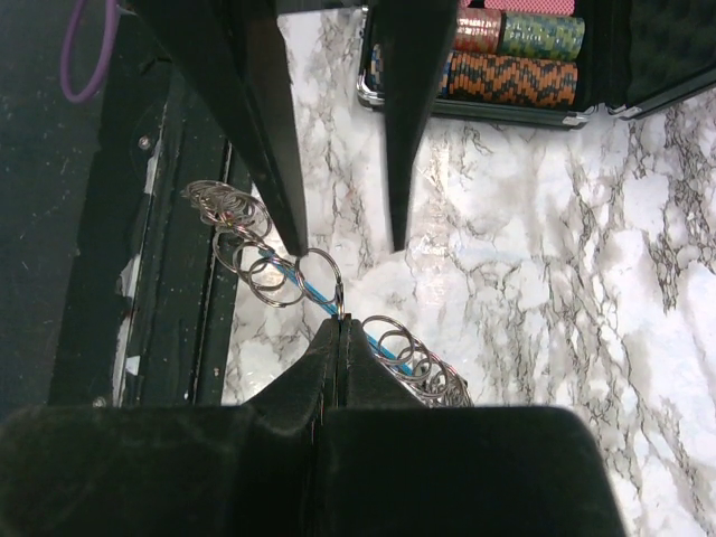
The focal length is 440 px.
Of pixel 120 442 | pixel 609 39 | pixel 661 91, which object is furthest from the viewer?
pixel 609 39

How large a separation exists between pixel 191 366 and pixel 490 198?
305mm

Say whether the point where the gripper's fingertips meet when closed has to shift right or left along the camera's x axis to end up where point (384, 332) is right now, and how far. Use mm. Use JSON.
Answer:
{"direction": "right", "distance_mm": 26}

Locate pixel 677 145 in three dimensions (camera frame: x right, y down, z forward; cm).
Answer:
(29.2, -11.5, 40.0)

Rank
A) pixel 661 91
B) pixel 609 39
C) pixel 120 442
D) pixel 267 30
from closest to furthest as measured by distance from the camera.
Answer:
pixel 120 442 < pixel 267 30 < pixel 661 91 < pixel 609 39

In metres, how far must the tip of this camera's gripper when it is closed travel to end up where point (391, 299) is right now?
0.239

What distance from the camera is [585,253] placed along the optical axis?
1.271 feet

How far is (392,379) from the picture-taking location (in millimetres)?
93

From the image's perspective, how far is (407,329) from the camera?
0.381 m

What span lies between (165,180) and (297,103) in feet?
0.471

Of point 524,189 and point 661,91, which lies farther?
point 524,189

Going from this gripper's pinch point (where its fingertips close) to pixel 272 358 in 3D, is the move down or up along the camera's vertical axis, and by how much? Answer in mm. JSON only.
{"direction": "down", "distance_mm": 56}

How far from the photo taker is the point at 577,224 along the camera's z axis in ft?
1.284

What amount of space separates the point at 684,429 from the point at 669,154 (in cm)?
24.2

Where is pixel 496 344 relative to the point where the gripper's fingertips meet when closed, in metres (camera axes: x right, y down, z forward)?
(0.122, 0.043, 0.228)

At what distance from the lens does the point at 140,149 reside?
0.412m

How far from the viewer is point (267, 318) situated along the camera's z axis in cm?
38.6

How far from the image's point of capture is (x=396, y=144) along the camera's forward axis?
4.41 inches

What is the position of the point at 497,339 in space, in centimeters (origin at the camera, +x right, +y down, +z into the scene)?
(11.7, 5.9, 37.8)

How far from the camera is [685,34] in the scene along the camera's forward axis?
1.077 feet

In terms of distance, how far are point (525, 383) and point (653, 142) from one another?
253 mm

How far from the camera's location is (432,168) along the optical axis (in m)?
0.403

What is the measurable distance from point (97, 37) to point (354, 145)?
11.03 inches

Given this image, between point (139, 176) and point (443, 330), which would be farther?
point (139, 176)

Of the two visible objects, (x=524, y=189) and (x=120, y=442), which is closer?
(x=120, y=442)

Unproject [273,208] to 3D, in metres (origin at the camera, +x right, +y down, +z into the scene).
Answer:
(-0.026, -0.018, 0.128)

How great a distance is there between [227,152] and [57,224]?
0.170 metres
